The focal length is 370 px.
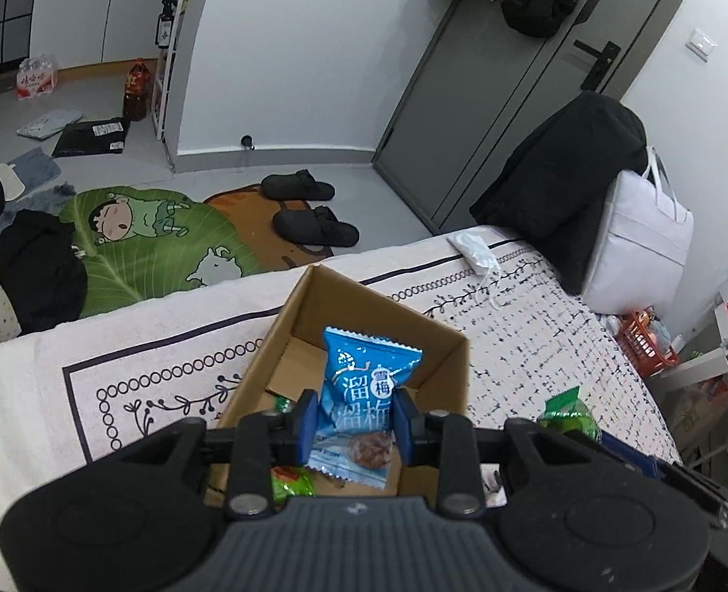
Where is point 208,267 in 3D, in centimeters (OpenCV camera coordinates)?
(-43.1, -8.1, 94.3)

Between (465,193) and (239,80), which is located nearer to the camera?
(239,80)

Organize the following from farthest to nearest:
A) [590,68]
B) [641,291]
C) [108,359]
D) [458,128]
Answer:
[458,128]
[590,68]
[641,291]
[108,359]

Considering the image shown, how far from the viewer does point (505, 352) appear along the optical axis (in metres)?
0.467

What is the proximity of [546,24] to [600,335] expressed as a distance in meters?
1.030

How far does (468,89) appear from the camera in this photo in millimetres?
1229

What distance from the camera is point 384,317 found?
32.9 centimetres

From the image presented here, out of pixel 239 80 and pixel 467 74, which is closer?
pixel 239 80

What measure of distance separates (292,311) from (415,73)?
150.7 centimetres

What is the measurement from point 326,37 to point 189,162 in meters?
0.673

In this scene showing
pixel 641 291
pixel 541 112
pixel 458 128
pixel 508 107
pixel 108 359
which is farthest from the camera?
pixel 458 128

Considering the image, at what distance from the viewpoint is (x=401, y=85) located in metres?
1.416

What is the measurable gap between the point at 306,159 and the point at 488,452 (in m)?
1.537

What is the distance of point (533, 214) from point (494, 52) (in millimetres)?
919

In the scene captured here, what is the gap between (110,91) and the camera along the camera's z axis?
133.8 cm

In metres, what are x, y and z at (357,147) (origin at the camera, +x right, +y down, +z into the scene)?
(-0.029, -0.695, 1.602)

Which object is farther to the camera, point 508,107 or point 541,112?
point 508,107

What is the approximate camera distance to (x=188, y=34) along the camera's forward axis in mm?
861

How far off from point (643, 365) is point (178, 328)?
0.795 m

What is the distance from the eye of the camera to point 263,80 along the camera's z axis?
108.6cm

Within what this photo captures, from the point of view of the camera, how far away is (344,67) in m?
1.207

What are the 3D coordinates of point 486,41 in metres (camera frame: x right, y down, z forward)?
(0.478, -0.986, 1.097)

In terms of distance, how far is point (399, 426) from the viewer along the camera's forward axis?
4.77 inches
